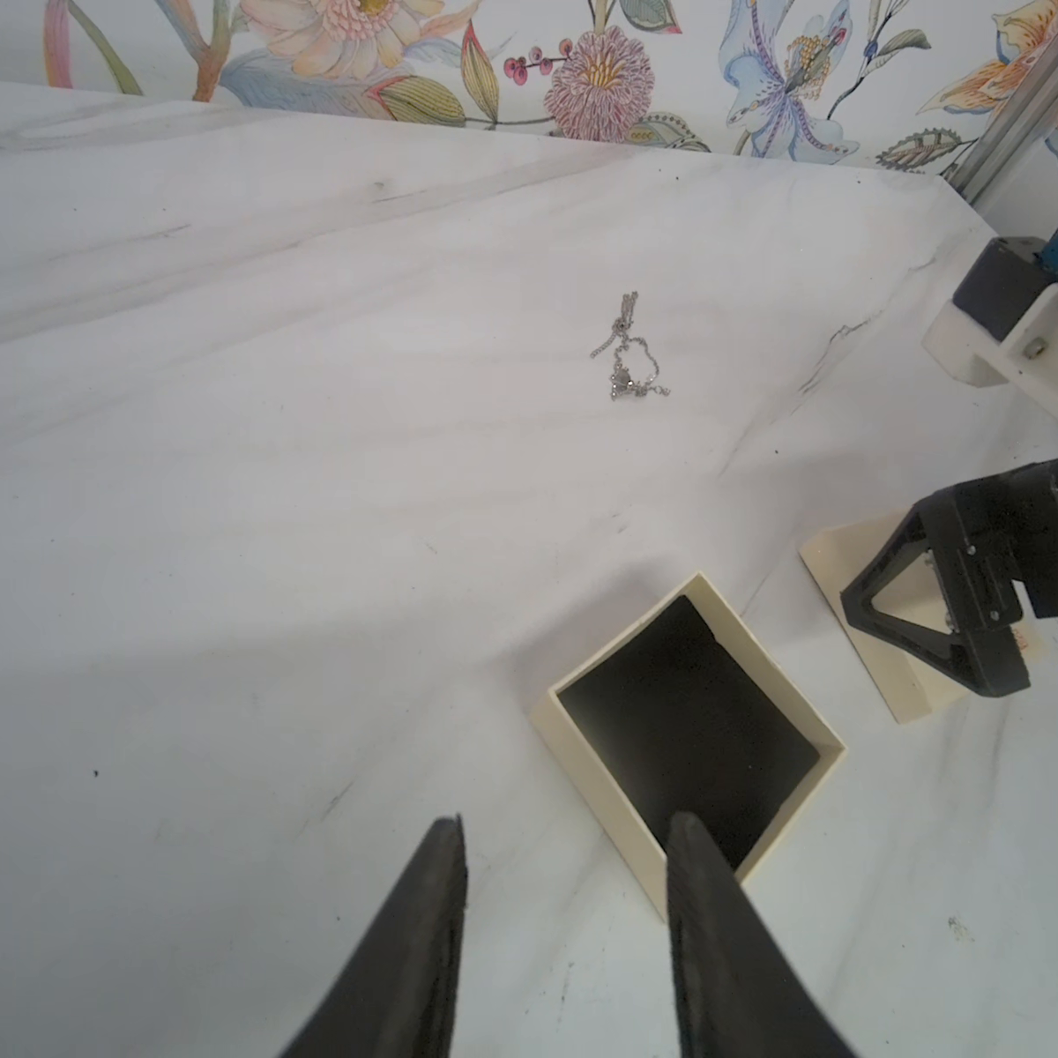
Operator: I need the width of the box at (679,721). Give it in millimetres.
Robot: 85mm
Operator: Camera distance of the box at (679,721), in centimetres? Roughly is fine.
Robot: 22cm
